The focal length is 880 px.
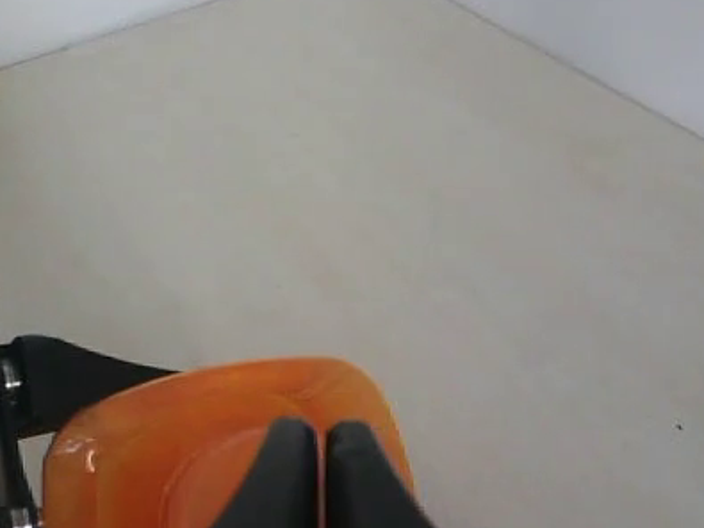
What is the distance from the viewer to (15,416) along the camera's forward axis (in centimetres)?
24.2

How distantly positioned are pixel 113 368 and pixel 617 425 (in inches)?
12.57

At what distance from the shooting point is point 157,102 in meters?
0.778

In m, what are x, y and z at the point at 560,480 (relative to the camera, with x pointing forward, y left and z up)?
(0.464, -0.108, -0.112)

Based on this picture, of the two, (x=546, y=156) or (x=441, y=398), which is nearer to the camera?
(x=441, y=398)

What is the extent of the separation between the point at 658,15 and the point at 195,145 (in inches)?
14.54

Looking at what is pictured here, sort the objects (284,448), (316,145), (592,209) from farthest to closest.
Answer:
(316,145) > (592,209) > (284,448)

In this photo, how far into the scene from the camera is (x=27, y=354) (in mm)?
253

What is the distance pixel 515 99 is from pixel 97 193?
0.367 m

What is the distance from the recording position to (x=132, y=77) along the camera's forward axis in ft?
2.670

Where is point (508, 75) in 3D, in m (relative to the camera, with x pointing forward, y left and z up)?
(0.806, -0.143, 0.172)

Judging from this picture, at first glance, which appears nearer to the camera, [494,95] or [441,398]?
[441,398]

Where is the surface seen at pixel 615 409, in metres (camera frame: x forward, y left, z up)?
(0.501, -0.148, -0.081)

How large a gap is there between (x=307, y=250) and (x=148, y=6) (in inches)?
14.01

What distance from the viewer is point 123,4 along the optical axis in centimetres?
80.8

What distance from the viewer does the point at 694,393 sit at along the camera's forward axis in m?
0.509

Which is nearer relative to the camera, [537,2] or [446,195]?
[446,195]

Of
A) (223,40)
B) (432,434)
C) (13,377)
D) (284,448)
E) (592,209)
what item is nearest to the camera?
(284,448)

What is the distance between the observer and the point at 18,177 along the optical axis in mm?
688

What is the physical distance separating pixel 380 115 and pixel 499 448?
0.363 meters

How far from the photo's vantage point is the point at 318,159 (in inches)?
27.68

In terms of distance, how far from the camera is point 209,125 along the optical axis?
2.451ft

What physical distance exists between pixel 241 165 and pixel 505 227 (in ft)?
0.707
